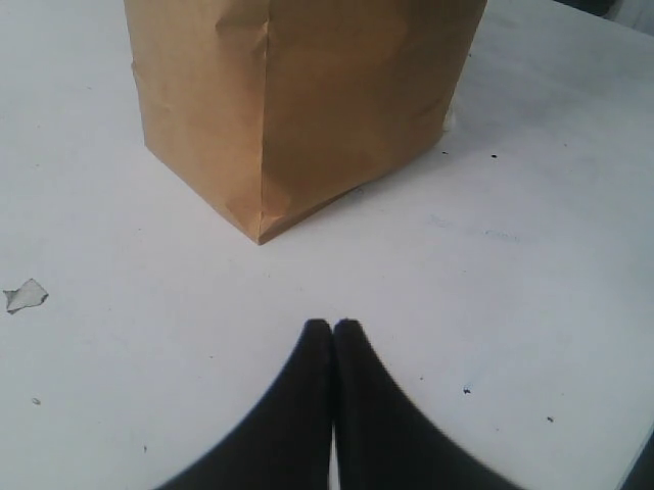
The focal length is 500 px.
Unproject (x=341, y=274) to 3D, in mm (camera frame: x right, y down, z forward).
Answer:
(10, 32, 311)

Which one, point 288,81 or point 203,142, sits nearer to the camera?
point 288,81

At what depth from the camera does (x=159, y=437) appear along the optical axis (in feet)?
0.727

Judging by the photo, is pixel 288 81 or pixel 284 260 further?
pixel 284 260

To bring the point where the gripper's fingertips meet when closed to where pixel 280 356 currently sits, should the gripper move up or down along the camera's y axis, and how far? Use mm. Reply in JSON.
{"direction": "down", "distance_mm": 37}

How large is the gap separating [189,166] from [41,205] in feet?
0.306

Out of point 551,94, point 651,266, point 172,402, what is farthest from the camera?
point 551,94

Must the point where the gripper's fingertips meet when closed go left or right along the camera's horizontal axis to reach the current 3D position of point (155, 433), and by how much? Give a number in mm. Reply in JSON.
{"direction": "left", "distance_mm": 76}

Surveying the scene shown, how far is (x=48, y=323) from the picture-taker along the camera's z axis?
0.838ft

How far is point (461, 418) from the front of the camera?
0.828 ft

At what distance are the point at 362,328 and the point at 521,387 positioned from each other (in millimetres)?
89

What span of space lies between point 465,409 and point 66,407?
188 mm

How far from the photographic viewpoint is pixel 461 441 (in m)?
0.244

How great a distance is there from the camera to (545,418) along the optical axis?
25.9 centimetres

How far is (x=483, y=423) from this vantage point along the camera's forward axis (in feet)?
0.828

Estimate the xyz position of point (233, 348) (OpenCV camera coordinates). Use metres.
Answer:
(-0.047, 0.065, 0.259)

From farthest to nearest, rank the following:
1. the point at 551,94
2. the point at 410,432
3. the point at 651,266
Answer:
the point at 551,94 > the point at 651,266 > the point at 410,432

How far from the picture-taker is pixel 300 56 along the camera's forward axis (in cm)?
24.5

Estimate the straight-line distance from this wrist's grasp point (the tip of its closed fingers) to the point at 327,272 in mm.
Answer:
190

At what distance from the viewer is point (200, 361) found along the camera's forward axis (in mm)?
251

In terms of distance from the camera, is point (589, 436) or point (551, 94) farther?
point (551, 94)

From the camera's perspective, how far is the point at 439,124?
403 millimetres

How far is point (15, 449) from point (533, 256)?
31.4 cm

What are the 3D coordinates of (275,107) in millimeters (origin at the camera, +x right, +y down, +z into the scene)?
(-25, -58, 254)

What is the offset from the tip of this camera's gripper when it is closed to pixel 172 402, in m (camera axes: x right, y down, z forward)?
(-0.072, 0.051, 0.114)

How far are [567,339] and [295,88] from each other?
0.214 metres

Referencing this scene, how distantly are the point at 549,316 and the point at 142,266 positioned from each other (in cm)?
24.5
